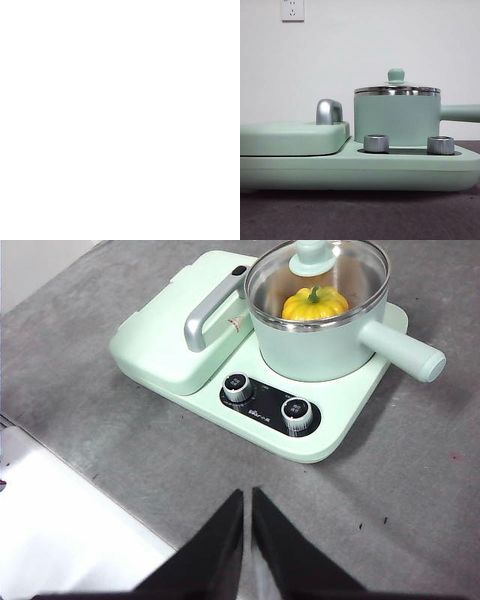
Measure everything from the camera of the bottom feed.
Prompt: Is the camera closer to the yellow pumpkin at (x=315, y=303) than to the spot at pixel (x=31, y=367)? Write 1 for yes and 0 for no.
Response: 1

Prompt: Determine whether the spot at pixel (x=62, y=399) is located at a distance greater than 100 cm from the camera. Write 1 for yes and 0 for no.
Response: 0

